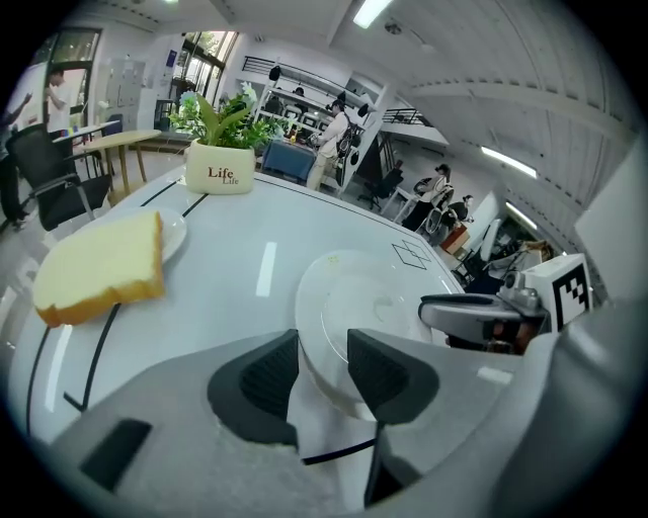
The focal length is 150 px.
Prompt: Using depth, how far is the surface at column 442, row 304 from the surface at column 244, row 170 in centimeters? Number only.
Response: 33.7

Prompt: Depth reading at the surface at column 261, row 236 in centimeters? Number only.
Response: 19.4

Prompt: What is the distance between the camera and the surface at column 318, row 255 in centimeters? Number only.
Response: 21.2

Prompt: In this picture, how far from the camera is the surface at column 244, row 170 in centimeters? Number only.
Response: 22.4

